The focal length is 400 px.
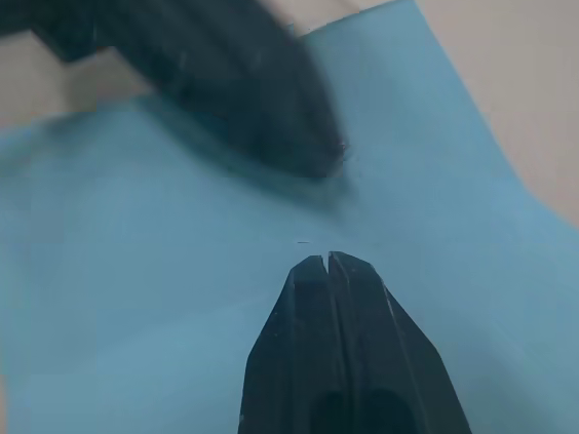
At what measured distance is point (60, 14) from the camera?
100 mm

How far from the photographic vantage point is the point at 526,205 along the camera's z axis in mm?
113

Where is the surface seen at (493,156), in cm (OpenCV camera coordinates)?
(6.3, -1.9, 12.3)

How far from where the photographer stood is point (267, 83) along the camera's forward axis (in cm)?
8.8

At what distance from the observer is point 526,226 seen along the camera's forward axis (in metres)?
0.109

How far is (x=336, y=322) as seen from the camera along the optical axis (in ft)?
0.218

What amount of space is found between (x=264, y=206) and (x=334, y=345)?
5.5 cm

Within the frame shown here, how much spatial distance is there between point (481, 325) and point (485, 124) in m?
0.070

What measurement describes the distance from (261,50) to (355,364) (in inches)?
2.63

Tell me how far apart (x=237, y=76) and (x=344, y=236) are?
0.158 feet

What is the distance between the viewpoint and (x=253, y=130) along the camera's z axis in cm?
9.3

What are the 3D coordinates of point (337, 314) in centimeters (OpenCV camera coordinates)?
(0.8, 1.7, 6.8)

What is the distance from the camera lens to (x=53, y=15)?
0.327ft

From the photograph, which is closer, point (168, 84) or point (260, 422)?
point (260, 422)

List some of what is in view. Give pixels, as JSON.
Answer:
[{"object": "blue paper", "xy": [119, 278]}]

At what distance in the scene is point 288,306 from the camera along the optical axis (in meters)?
0.071

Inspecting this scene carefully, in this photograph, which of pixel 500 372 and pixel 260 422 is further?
pixel 500 372
